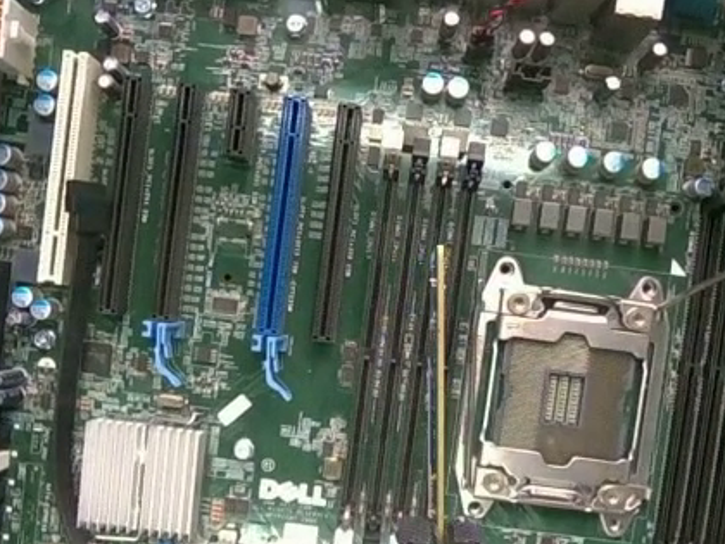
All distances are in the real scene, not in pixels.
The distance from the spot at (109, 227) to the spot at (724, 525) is 264mm.
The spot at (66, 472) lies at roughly 261mm from the camera.
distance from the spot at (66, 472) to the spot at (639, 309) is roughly 229mm
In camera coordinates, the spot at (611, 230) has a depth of 260mm.
